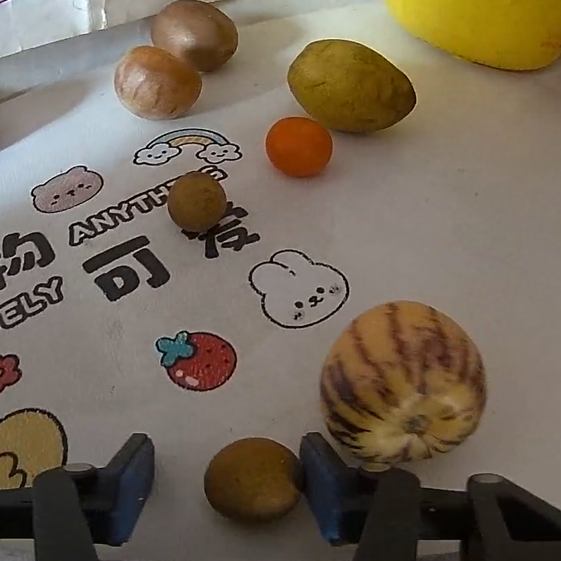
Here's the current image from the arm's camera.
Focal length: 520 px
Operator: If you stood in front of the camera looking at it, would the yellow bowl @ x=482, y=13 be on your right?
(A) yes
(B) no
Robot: B
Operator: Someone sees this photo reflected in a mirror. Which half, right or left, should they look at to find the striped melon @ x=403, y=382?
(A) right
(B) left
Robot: B
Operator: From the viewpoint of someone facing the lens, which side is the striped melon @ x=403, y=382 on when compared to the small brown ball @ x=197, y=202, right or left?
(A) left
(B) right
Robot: A
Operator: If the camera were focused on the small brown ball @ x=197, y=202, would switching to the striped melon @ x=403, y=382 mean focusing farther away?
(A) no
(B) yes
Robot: A
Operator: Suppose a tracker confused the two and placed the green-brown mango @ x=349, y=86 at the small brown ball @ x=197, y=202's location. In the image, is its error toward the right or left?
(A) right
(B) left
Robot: B
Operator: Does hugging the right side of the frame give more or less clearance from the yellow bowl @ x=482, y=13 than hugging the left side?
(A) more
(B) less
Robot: B
